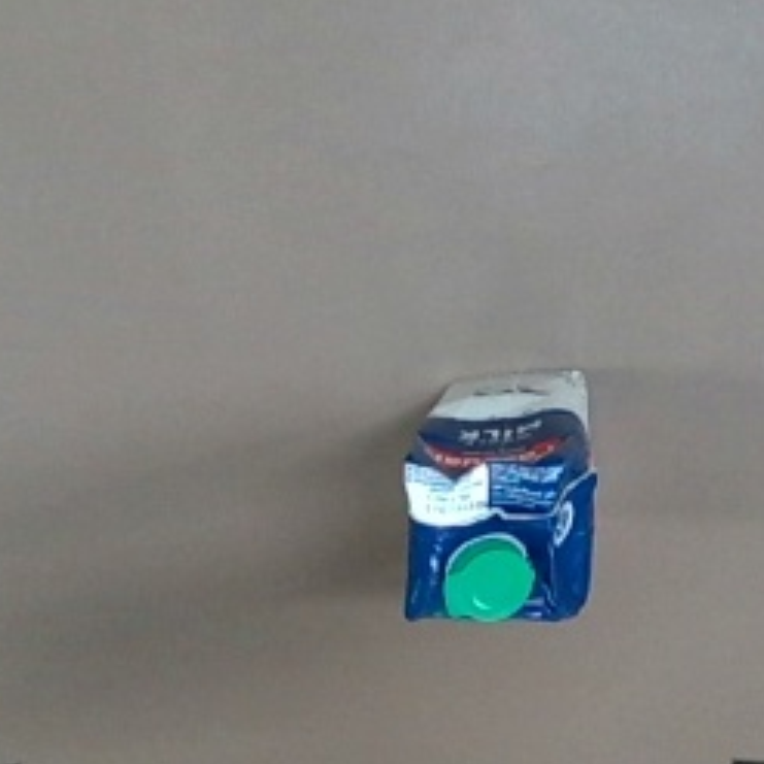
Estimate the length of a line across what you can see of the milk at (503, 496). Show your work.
Physical size ≈ 7.4 cm
Opposite edges: (406, 496), (595, 496)
Apparent size = 595 - 406 = 189 px
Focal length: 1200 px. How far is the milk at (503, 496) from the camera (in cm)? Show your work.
Depth = focal length · physical size / apparent size = 1200 · 7.4 / 189 = 47.0 cm
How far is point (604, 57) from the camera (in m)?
0.616
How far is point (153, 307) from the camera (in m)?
0.644
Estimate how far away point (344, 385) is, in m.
0.644
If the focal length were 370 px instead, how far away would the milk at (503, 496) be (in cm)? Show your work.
Depth = focal length · physical size / apparent size = 370 · 7.4 / 189 = 14.5 cm
